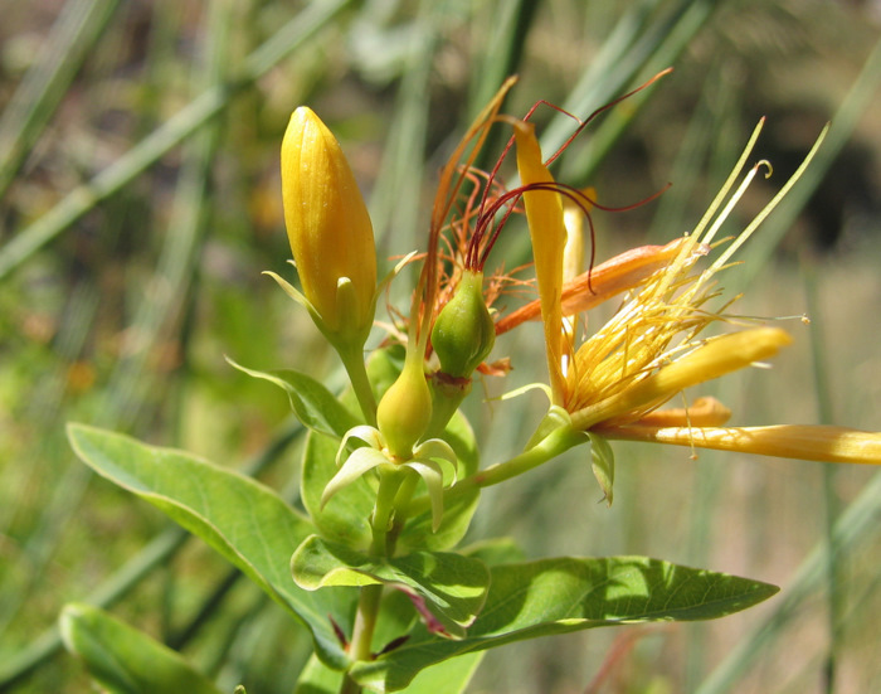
dist the green leaf located at <222, 520> to the green stem located at <509, 466>	3.4 cm
the green stem located at <509, 466> camera distance	11.5 cm
depth reading for the green leaf located at <222, 520>	13.0 cm
pixel <639, 586> depth	11.9 cm
the yellow flower bud located at <327, 227>–pixel <639, 586> distance	4.7 cm
